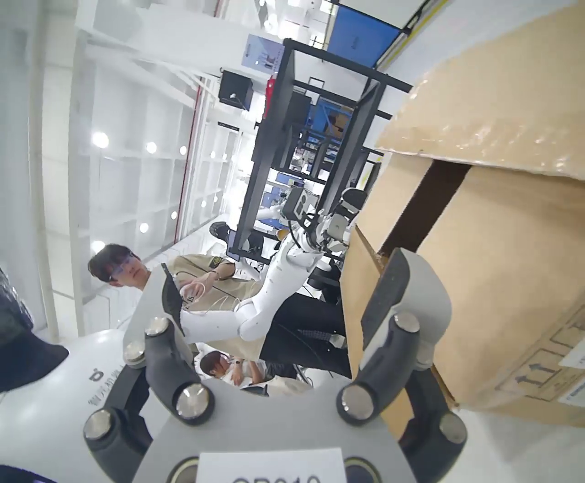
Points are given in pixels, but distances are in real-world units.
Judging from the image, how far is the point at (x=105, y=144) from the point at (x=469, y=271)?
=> 4.86 m
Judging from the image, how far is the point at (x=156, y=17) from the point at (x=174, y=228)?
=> 4.26 m
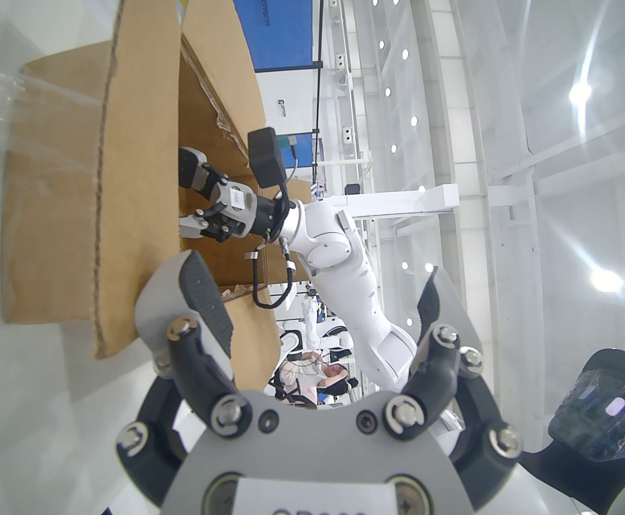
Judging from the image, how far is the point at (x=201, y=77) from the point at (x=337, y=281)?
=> 0.32 m
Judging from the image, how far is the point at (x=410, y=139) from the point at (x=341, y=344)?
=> 5.46 m
